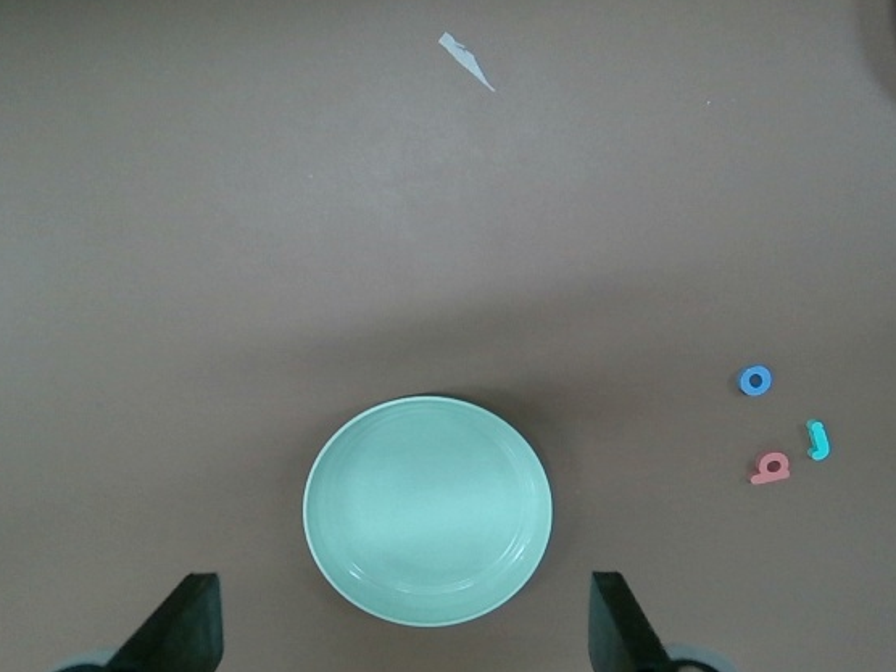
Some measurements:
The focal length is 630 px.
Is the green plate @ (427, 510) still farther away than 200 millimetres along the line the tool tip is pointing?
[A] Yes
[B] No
[A]
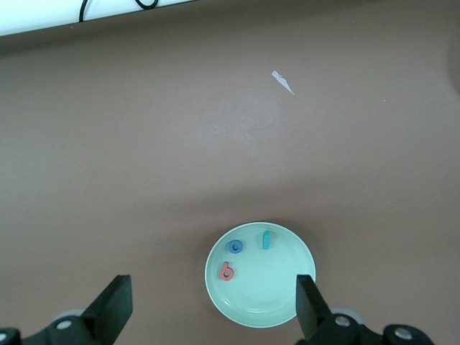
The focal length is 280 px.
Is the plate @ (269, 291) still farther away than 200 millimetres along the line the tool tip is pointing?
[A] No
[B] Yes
[B]
